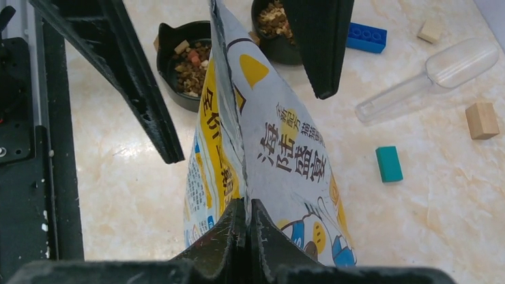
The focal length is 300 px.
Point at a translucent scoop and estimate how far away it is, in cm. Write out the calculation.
Pixel: (467, 59)
Endpoints: (358, 115), (495, 46)
Span in the image = sqrt((495 - 358)^2 + (115 - 46)^2) = 153 px
Actual span ≈ 22.1 cm
Distance = focal length * actual span / span in the image = 300 * 22.1 / 153 = 43.3 cm
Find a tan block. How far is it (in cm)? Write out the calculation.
Pixel: (481, 116)
Endpoints: (477, 102), (486, 139)
Span in the image = sqrt((486 - 477)^2 + (139 - 102)^2) = 38 px
Actual span ≈ 5.6 cm
Distance = focal length * actual span / span in the image = 300 * 5.6 / 38 = 44.2 cm
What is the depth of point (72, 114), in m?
0.424
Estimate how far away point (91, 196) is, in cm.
39.1
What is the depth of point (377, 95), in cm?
43.3
